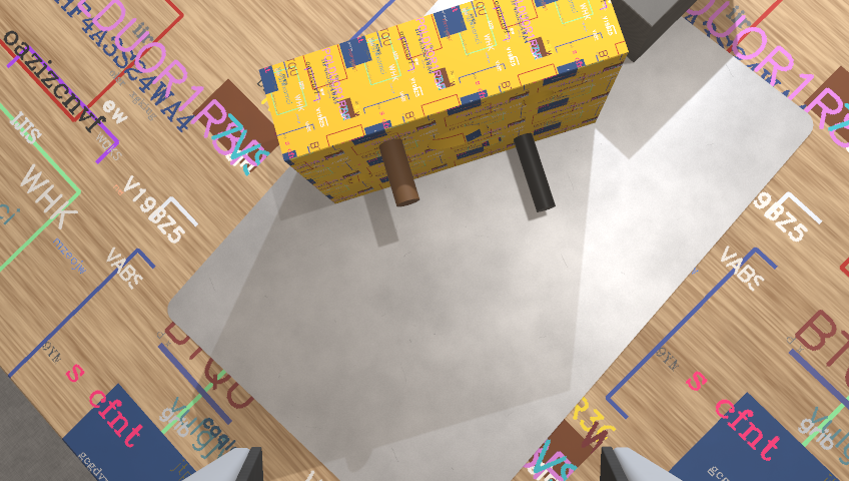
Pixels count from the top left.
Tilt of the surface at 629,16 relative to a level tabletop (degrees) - 90°
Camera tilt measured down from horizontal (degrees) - 81°
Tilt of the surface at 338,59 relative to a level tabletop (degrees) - 0°
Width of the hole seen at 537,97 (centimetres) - 2 centimeters
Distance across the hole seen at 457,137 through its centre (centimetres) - 4 centimeters
